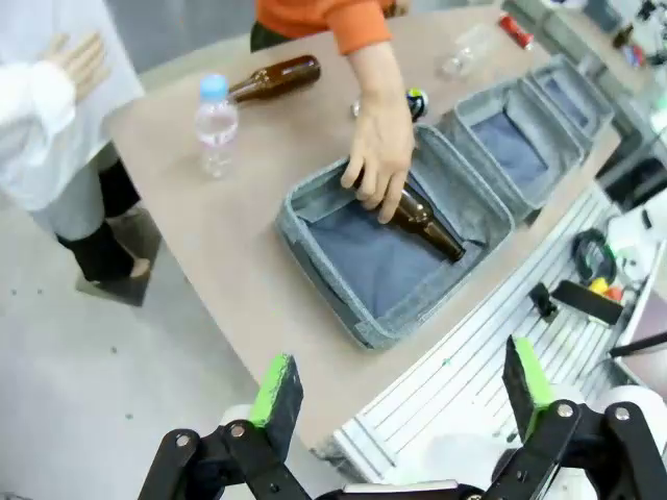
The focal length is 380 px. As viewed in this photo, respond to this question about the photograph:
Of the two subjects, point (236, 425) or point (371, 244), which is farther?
point (371, 244)

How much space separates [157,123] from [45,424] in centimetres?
117.8

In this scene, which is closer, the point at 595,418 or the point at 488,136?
the point at 595,418

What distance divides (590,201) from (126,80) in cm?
119.0

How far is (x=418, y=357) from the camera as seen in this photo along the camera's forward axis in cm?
50.0

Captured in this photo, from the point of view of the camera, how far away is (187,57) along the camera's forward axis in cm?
175.2

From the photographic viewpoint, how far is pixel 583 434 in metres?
0.078

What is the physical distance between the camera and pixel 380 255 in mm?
536

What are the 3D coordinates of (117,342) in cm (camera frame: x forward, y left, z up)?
(115.2, 76.0, -30.3)

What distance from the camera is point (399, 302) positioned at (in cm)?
51.6

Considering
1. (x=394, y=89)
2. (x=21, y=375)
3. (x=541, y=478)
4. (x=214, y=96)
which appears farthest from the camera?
(x=21, y=375)

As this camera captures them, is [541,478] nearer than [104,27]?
Yes

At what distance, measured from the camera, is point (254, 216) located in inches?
20.51

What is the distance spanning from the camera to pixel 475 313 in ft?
2.333

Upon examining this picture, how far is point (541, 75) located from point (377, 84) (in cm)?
67.6

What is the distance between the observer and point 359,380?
1.545 feet

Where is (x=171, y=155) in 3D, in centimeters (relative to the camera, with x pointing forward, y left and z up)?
(52.4, 24.6, 15.2)

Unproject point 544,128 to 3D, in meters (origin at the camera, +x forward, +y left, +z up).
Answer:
(0.696, -0.454, 0.274)

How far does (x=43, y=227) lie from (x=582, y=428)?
86.9 cm

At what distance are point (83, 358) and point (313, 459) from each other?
0.878m

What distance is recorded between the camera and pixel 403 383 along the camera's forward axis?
0.626 metres

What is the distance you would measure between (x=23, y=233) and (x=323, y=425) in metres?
1.487

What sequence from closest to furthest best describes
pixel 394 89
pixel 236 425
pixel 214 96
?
pixel 236 425, pixel 214 96, pixel 394 89
